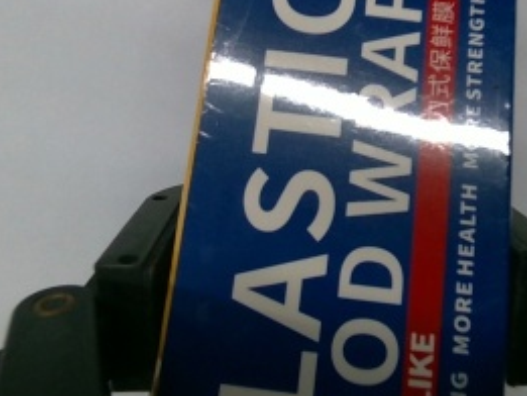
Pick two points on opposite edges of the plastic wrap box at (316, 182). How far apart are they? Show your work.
True size ≈ 4.4 cm
Edges: (189, 180), (510, 187)
Size in pixels = √((510 - 189)² + (187 - 180)²) = 321 px
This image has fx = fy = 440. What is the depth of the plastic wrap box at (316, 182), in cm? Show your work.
Distance = focal length × true size / size in pixels = 440 × 4.4 / 321 = 6.0 cm
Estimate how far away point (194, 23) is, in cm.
13.5
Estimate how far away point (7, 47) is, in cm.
13.5
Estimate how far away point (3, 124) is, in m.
0.131
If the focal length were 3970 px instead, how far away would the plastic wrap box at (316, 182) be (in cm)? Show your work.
Distance = focal length × true size / size in pixels = 3970 × 4.4 / 321 = 54.4 cm
